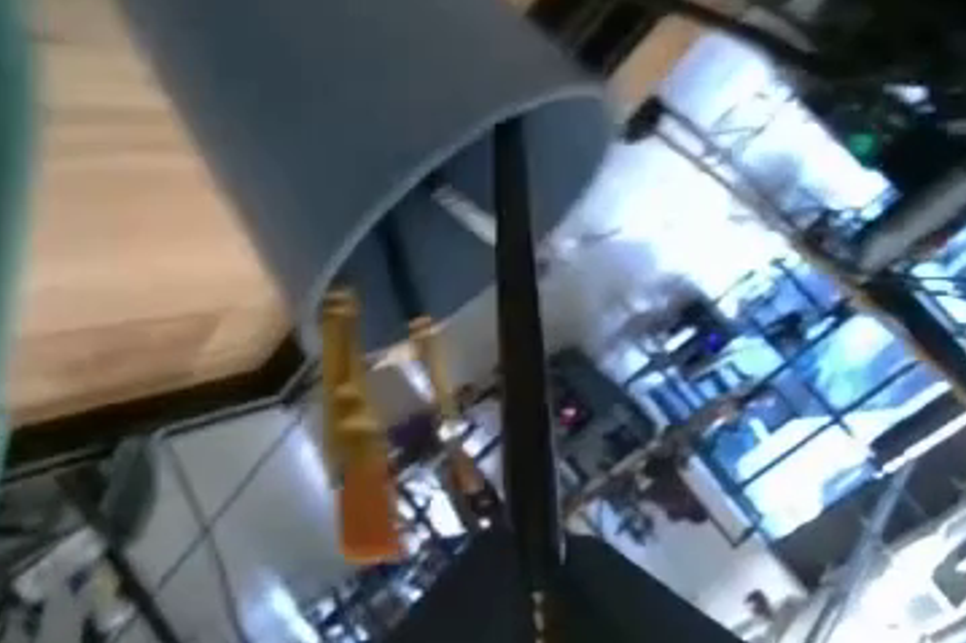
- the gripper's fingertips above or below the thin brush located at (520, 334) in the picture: Below.
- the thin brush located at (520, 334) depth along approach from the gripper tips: 19 mm.
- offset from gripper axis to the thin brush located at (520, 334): Left by 3 mm; up by 25 mm.
